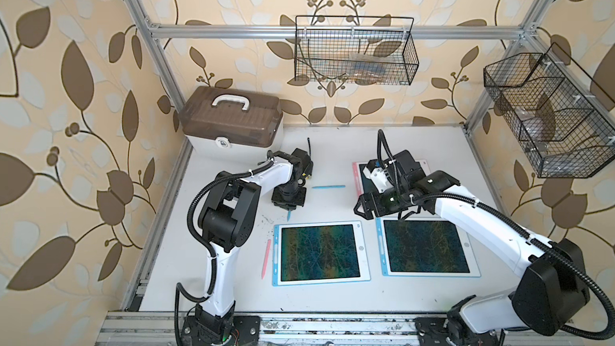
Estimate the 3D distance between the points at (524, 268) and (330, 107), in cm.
87.5
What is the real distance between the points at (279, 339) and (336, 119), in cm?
82.0
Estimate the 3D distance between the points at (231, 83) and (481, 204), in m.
0.916
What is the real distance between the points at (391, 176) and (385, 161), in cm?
3.7
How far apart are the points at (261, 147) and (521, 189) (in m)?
0.882
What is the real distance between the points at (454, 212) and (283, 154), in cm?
42.7
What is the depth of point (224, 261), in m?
0.585
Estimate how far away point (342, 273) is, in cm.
85.4
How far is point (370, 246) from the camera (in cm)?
90.7
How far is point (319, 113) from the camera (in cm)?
121.9
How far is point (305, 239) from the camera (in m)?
0.920
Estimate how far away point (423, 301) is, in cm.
81.4
